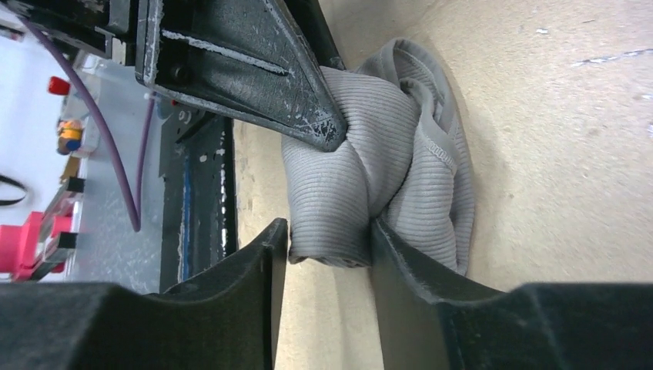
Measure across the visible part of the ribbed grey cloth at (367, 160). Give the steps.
True size ≈ 7.5 cm
Edges: (285, 166), (467, 154)
Apparent size = √((467 − 285)² + (166 − 154)²) = 182 px
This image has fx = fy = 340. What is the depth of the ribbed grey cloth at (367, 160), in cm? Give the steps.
Distance from the camera = focal length × true size ÷ apparent size = 340 × 7.5 ÷ 182 = 14.0 cm
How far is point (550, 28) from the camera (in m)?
0.123
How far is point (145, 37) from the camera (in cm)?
12.5
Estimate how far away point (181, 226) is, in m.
0.301
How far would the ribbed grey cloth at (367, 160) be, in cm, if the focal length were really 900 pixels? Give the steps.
Distance from the camera = focal length × true size ÷ apparent size = 900 × 7.5 ÷ 182 = 37.1 cm
